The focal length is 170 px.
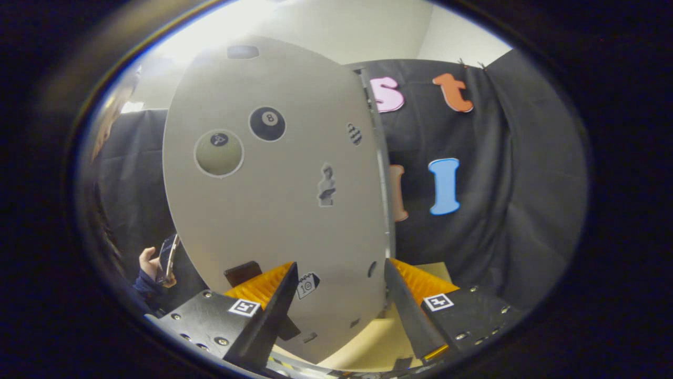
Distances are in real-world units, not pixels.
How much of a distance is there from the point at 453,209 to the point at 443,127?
439 mm

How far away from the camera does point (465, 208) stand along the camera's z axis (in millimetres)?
673

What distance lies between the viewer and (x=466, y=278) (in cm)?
78.0

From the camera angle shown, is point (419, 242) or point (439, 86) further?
point (419, 242)

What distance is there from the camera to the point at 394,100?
0.620m

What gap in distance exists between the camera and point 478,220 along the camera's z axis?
0.658 meters

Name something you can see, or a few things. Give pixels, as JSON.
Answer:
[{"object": "phone", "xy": [167, 257]}, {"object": "green ball", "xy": [218, 153]}, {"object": "black eight ball", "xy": [267, 123]}, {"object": "pale tan tabletop", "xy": [378, 337]}, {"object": "grey cabinet door", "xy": [273, 210]}]

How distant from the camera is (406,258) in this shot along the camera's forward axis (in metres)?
0.894

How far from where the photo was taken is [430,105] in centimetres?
57.6

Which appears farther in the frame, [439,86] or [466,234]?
[466,234]

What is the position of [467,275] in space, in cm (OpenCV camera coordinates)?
(81.5, 57.9, 76.8)

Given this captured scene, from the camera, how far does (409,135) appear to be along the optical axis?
668 millimetres

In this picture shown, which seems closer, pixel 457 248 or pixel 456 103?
pixel 456 103

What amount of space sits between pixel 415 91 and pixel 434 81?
0.414 ft

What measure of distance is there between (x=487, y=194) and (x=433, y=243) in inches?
16.18

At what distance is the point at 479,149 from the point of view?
1.845 ft

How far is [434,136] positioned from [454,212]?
0.419 metres

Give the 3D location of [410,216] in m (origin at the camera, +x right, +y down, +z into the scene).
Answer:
(0.345, 0.115, 0.803)
